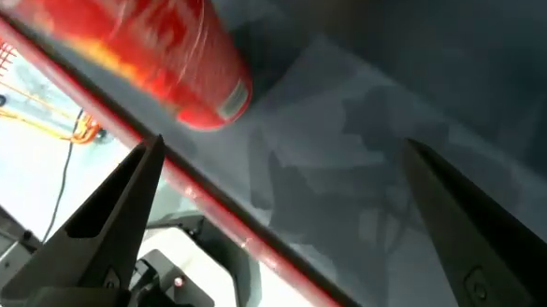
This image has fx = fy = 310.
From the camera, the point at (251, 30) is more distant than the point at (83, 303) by nineteen centimetres.
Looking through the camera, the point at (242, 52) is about twenty-four centimetres away.
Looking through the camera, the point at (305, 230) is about twenty-two centimetres away.
